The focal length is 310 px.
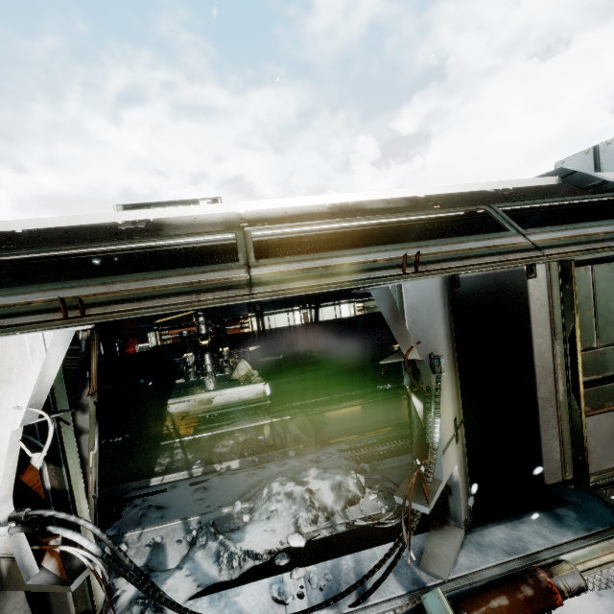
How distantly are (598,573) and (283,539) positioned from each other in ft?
9.98

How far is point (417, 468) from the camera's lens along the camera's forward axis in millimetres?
2738

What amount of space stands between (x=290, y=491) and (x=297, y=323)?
7804mm

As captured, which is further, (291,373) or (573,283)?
(291,373)

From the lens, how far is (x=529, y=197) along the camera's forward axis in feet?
20.4

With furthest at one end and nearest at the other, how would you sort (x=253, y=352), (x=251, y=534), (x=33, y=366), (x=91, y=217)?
1. (x=253, y=352)
2. (x=91, y=217)
3. (x=251, y=534)
4. (x=33, y=366)

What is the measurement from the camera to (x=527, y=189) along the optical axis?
6500 millimetres

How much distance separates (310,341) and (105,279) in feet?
28.4

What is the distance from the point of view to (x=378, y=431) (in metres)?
6.40

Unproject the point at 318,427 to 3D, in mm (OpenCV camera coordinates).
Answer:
(274, 2750, 7012)

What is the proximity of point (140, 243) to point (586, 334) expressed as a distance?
17.6 ft

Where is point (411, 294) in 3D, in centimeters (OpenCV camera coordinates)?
(83, -10, 244)

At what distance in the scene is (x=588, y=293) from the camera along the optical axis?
3523 mm

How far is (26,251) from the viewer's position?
352 centimetres

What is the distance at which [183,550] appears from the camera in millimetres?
3482

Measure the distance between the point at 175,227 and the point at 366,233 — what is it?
205 inches

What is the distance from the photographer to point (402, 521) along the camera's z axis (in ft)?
8.25

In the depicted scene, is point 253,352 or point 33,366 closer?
point 33,366

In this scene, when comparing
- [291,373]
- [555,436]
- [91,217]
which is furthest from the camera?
[291,373]

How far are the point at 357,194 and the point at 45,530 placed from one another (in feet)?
20.6

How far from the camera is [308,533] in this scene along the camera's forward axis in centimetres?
348

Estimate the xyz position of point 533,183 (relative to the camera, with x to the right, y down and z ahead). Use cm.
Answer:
(512, -278, 692)

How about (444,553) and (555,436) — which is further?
(555,436)
